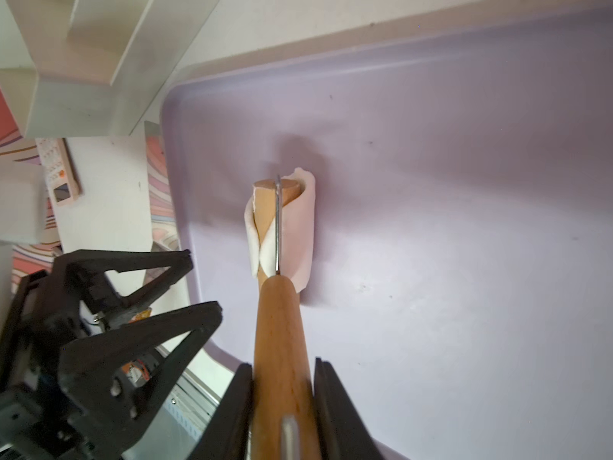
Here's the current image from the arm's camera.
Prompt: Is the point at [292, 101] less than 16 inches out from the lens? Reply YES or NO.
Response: YES

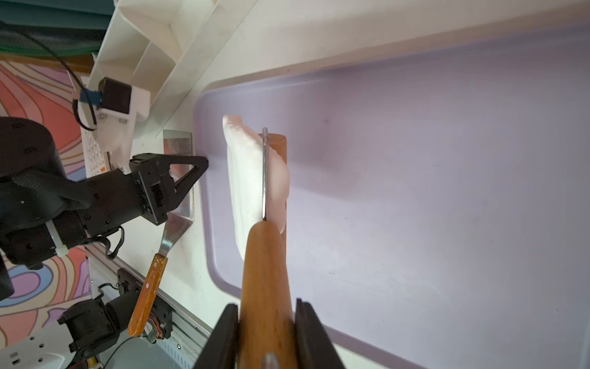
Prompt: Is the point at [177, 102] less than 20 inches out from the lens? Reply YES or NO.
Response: YES

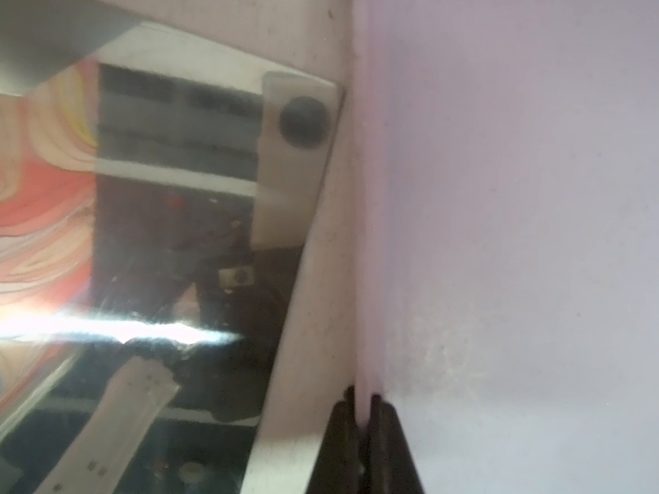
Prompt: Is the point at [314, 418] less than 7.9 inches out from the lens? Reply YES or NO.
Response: YES

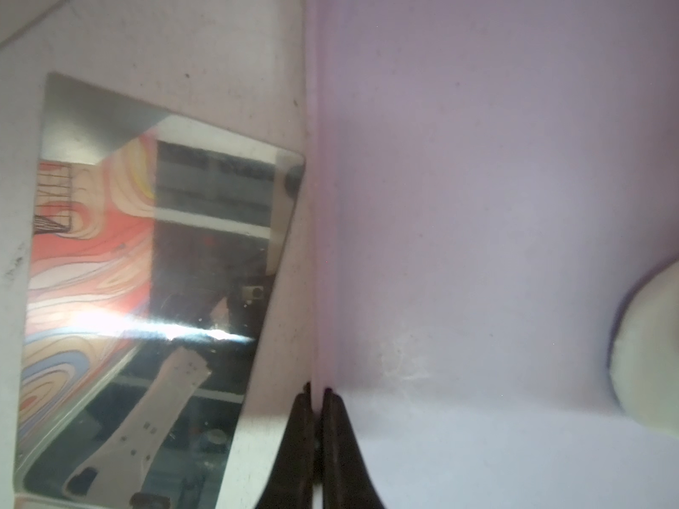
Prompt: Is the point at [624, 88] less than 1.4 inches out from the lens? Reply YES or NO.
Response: NO

